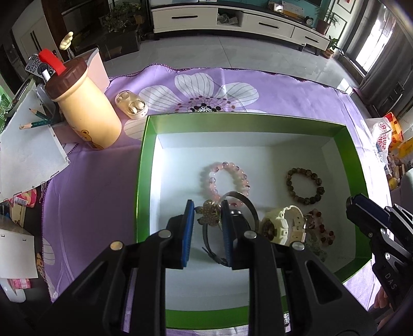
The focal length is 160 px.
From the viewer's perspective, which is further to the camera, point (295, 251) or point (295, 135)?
point (295, 135)

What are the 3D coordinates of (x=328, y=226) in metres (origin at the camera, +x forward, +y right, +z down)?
(0.177, 0.189, 0.096)

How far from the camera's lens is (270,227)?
15.4cm

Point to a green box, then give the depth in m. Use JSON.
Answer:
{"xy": [144, 165], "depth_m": 0.141}

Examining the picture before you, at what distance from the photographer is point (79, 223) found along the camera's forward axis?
6.54 inches

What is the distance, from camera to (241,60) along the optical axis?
3.500ft

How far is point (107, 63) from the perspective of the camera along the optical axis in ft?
3.471

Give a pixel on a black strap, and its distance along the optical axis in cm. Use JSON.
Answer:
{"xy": [206, 236], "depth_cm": 16.0}

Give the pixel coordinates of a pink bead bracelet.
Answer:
[224, 181]

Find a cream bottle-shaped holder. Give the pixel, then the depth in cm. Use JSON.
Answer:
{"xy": [85, 109], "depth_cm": 14.7}

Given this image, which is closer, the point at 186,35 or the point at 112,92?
the point at 112,92

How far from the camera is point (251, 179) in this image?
0.206 m

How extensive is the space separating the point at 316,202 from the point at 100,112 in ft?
1.100

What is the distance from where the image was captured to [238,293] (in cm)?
14.6

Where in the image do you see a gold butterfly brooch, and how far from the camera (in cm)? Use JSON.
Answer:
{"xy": [210, 216], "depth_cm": 12.5}

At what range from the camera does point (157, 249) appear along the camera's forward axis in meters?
0.067

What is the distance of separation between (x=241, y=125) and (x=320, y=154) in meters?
0.169

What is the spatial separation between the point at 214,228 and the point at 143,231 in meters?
0.088

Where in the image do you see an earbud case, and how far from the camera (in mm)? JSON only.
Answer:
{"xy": [132, 105], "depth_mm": 232}

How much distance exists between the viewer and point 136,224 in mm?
110

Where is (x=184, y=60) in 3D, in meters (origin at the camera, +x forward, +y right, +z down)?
(1.031, -0.173, -0.798)

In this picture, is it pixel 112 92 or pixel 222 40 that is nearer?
pixel 112 92

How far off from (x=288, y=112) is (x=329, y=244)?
24.7 centimetres
